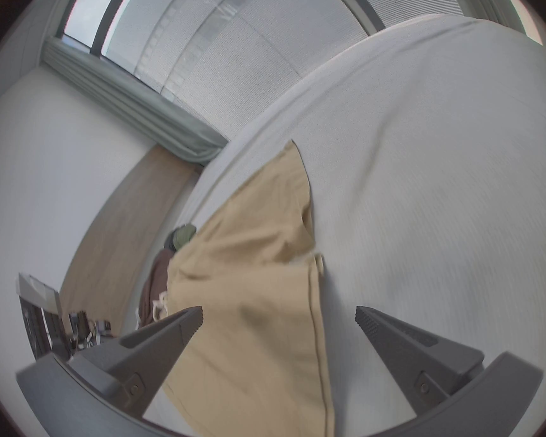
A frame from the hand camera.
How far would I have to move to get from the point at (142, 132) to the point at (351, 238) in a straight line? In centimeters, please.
161.6 centimeters.
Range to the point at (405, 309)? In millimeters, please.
71 millimeters.
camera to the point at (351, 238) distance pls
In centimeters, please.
12.5 centimeters.
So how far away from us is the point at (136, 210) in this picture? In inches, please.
34.4 inches.
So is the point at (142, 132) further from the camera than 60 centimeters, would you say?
Yep.
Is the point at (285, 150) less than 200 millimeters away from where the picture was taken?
Nope.
